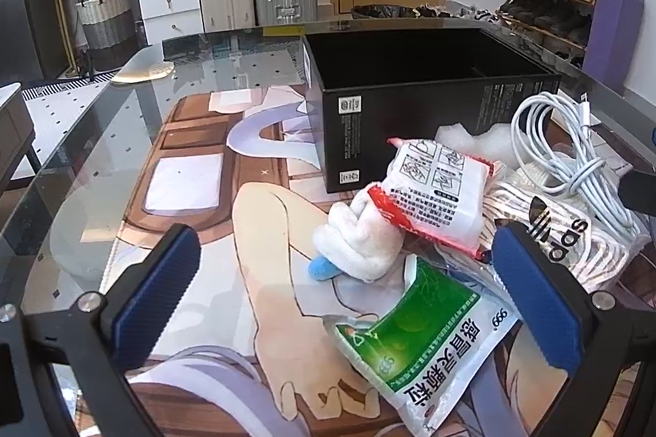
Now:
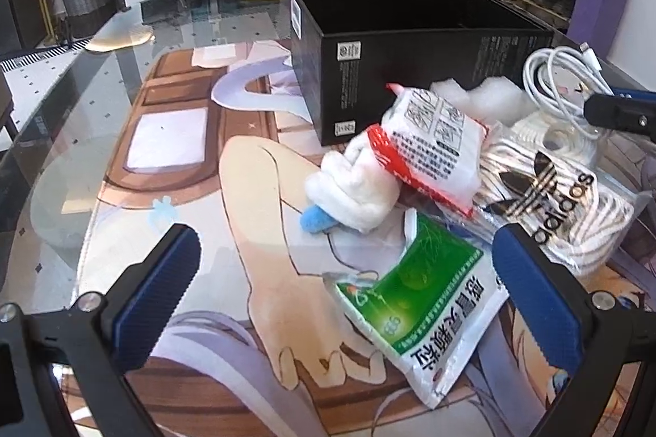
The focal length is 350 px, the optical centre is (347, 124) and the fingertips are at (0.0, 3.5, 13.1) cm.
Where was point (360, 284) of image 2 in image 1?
[359, 326]
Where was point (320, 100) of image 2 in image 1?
[324, 151]
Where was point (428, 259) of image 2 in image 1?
[424, 303]
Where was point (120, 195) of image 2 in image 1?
[138, 235]
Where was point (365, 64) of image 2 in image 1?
[367, 116]
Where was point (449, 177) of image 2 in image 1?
[451, 222]
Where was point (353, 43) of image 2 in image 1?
[353, 98]
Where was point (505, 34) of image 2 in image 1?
[508, 82]
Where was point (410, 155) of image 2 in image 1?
[411, 208]
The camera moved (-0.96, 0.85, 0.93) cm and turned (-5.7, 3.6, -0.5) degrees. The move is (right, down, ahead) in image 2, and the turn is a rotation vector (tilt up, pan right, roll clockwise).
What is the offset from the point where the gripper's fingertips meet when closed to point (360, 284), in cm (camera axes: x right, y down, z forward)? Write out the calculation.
Match in image 1: (359, 326)
Lens distortion: large, but it mostly cancels out here
Without the rotation = (359, 326) rotated by (5.7, -3.6, 0.5) degrees = (335, 282)
Disparity in x = 335 - 360 = -25 px
Pixels from centre = 335 - 347 = -12 px
Depth = (focal length × move right - pixels from centre × move ahead) / disparity = (350 × (-0.96) - (-12) × 0.93) / (-25) = (-336 - (-11.16)) / (-25) = -324.84 / (-25) = 13.0 cm
Right of the camera ≈ 0.5 cm
Down from the camera ≈ 6.4 cm
From the fingertips = (right, down, depth) - fingertips = (0.5, 6.4, 13.0) - (0.0, 3.5, 13.1) = (0.5, 2.9, -0.1) cm
If I closed now, would that point be between the fingertips? no
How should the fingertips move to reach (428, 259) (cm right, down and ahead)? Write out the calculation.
Match in image 1: (424, 303)
Lens distortion: too large to triangulate
Estimated depth ≈ 13.6 cm
Right of the camera ≈ 3.4 cm
Down from the camera ≈ 5.7 cm
From the fingertips = (right, down, depth) - fingertips = (3.4, 5.7, 13.6) - (0.0, 3.5, 13.1) = (3.4, 2.2, 0.5) cm
If I closed now, would that point be between the fingertips? no
